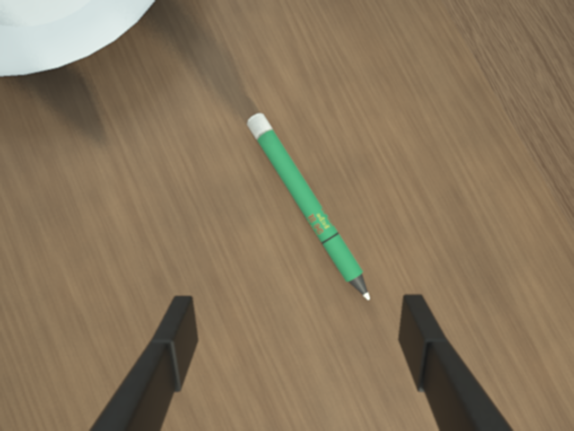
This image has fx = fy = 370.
- What distance separates the pen at (308, 203) from the camera? No need to be exact.
- 20 cm
- Guess how far the spot at (77, 351) is from the lens. No need to be exact.
- 18 cm
- Find out if the spot at (369, 156) is farther than 12 cm from the camera
Answer yes or no.
- yes
- What distance is the spot at (457, 289) from the camera at? No need to be exact.
- 21 cm
- I need the actual distance from the spot at (309, 129) to the pen at (308, 203), not the on-screen one. No need to be exact.
- 5 cm
- What's the range from the camera to the spot at (360, 156)? No need to be exact.
- 22 cm
